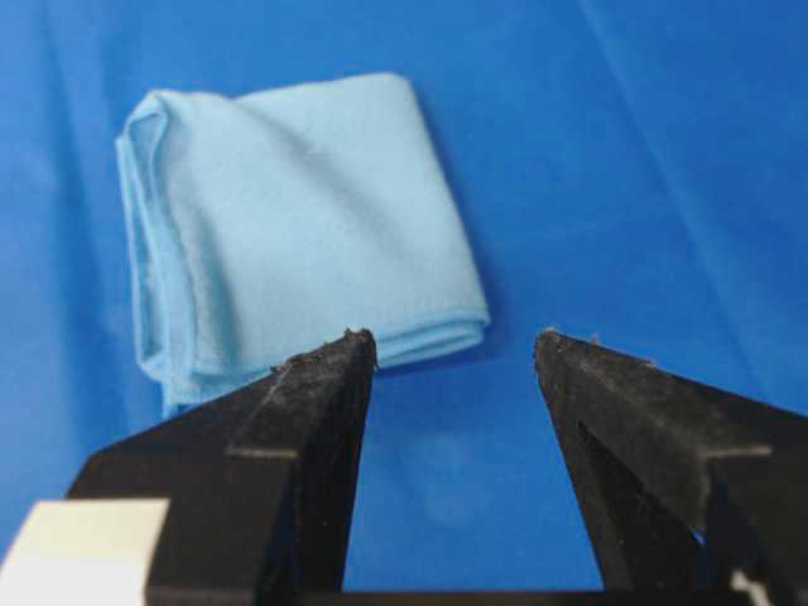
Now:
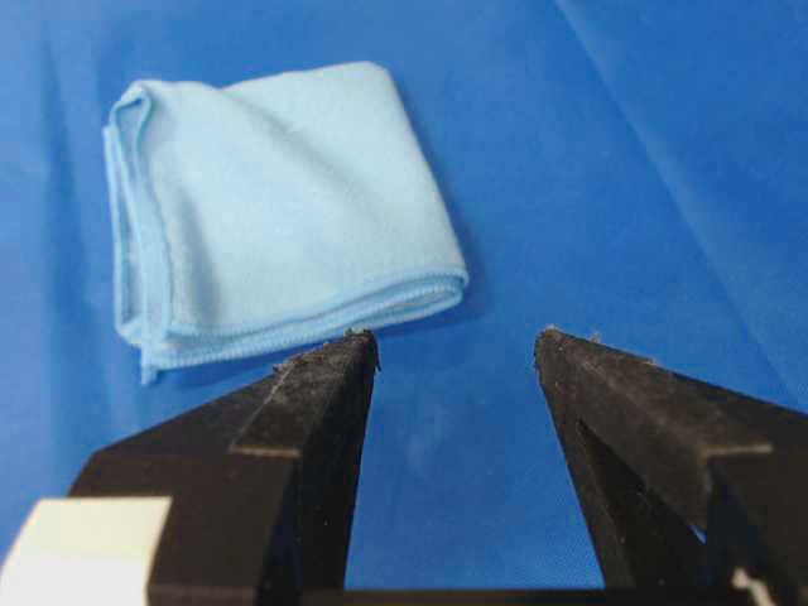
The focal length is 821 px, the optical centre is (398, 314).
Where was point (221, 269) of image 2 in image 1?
[242, 302]
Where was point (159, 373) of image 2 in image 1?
[181, 406]
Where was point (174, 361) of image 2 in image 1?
[197, 398]
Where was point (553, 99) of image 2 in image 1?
[575, 118]
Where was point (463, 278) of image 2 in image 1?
[485, 320]
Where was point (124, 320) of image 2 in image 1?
[145, 353]
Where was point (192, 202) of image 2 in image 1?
[211, 228]
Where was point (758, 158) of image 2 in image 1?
[776, 194]
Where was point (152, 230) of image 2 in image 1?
[171, 258]
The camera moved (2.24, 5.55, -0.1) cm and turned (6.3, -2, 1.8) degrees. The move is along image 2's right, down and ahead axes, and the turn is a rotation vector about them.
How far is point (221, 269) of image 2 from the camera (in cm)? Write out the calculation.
In image 1: (242, 302)
Lens distortion: small
Corrected for the turn = (242, 302) rotated by (-6.3, 2, -1.8) degrees = (272, 397)
Disparity in y = 397 - 269 = 128 px
Pixels from centre = 397 - 314 = 83 px
Depth = (focal length × move down - pixels from centre × move ahead) / disparity = (821 × 5.55 - 83 × (-0.1)) / 128 = (4556.55 - (-8.3)) / 128 = 4564.85 / 128 = 35.7 cm
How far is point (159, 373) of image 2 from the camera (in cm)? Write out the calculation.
In image 1: (181, 406)
Lens distortion: small
Corrected for the turn = (181, 406) rotated by (-6.3, 2, -1.8) degrees = (212, 504)
Disparity in y = 504 - 373 = 131 px
Pixels from centre = 504 - 314 = 190 px
Depth = (focal length × move down - pixels from centre × move ahead) / disparity = (821 × 5.55 - 190 × (-0.1)) / 131 = (4556.55 - (-19)) / 131 = 4575.55 / 131 = 34.9 cm
